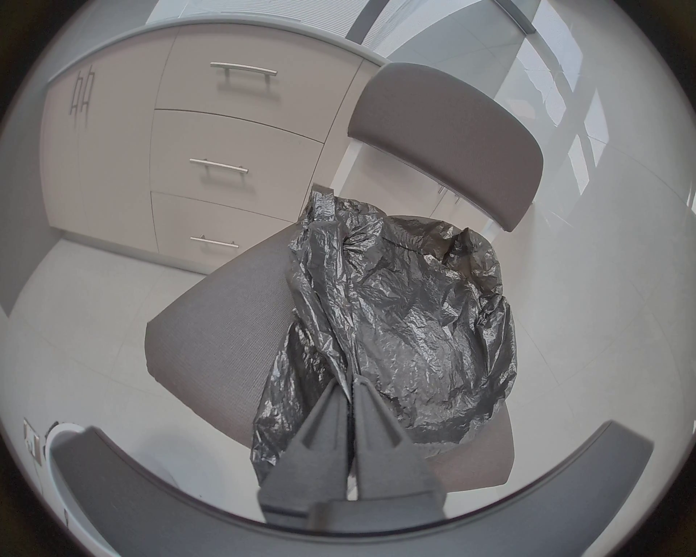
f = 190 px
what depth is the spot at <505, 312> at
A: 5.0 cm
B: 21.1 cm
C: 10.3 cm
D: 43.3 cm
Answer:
B
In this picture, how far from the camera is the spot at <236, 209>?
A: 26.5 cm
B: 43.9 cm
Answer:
B
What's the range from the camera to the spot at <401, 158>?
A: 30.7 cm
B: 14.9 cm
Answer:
A
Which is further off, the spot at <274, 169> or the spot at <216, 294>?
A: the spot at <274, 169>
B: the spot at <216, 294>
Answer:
A
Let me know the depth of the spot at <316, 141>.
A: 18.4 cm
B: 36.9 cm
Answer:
B
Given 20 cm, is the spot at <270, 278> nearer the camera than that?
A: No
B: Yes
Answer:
B
